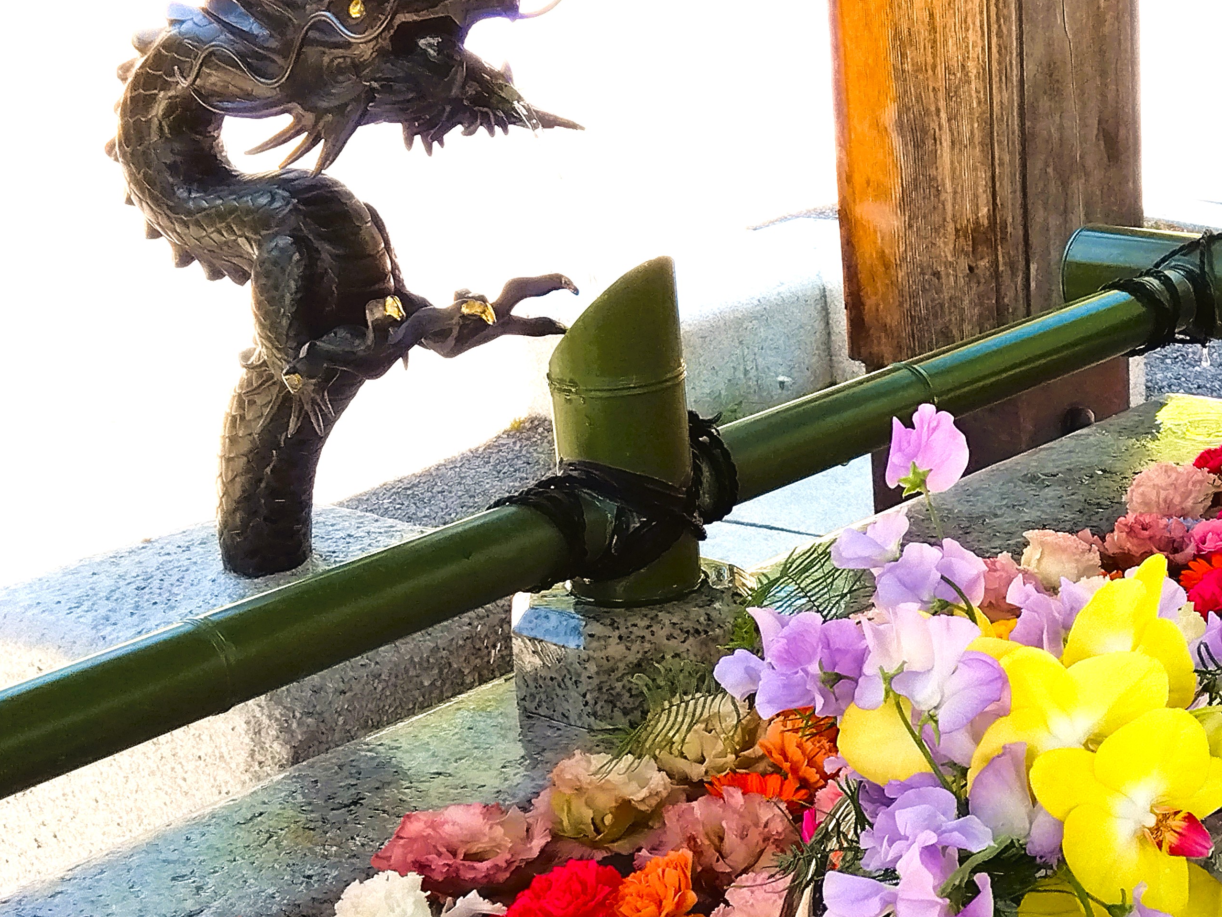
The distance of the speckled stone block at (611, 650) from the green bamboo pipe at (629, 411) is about 0.4 ft.
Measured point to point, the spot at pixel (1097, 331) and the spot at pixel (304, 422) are 1.7 ft apart.
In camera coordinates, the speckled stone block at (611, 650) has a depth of 5.4 ft.
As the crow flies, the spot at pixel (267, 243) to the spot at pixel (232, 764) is 1.1 ft.
